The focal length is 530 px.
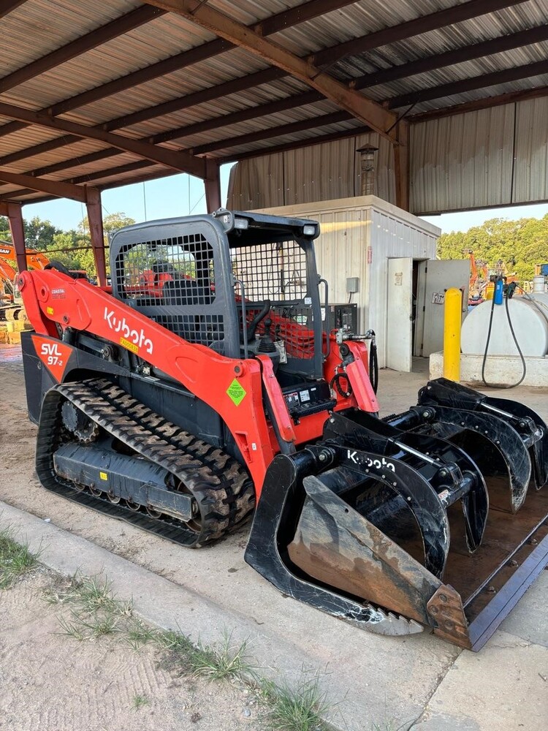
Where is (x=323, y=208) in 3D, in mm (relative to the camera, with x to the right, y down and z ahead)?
(893, -2837, 9672)

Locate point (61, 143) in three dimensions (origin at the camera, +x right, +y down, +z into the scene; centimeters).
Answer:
(-604, -631, 1520)

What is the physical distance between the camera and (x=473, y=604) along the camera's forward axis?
8.15 feet

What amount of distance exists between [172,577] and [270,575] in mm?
618

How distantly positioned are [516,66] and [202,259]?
10068 millimetres

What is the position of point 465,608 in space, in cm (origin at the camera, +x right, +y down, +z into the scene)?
(88, 111, 244)

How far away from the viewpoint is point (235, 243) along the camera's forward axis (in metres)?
4.36

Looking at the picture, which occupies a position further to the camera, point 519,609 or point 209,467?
point 209,467

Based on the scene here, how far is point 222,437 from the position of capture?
3596mm

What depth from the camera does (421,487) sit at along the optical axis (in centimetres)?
246

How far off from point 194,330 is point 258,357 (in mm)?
651

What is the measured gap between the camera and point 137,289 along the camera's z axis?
408 centimetres

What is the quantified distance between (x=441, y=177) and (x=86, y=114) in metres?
8.70

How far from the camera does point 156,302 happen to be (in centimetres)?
399

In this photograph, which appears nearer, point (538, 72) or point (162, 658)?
point (162, 658)

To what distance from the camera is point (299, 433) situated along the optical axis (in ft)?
12.0

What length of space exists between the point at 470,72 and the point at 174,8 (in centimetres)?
640

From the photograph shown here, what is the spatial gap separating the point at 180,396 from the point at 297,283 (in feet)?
4.85

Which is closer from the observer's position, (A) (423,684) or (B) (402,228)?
(A) (423,684)

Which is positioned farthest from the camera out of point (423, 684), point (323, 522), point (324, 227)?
point (324, 227)

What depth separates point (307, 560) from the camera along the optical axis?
275 centimetres

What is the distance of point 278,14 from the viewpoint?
27.4 feet

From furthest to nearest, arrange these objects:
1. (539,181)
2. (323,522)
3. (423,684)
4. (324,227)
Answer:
(539,181)
(324,227)
(323,522)
(423,684)
